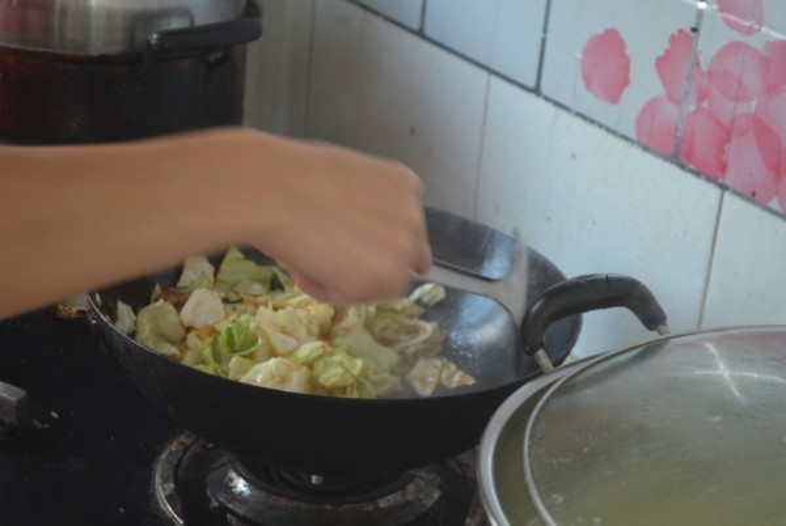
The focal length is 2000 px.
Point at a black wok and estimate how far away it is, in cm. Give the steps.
Location: (341, 418)
Edge pixels: (148, 398), (569, 351)
Span in pixels = sqrt((569 - 148)**2 + (398 - 351)**2) = 424 px
Real span ~ 29.0 cm
Distance = focal length * real span / span in pixels = 2000 * 29.0 / 424 = 136.8 cm
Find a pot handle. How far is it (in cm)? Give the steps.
Location: (586, 302)
Edge pixels: (522, 325), (650, 292)
Span in pixels = sqrt((650 - 522)**2 + (325 - 292)**2) = 132 px
Real span ~ 9.0 cm
Distance = focal length * real span / span in pixels = 2000 * 9.0 / 132 = 136.4 cm
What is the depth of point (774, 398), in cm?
124.2
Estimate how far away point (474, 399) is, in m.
1.355
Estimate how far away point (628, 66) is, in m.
1.576
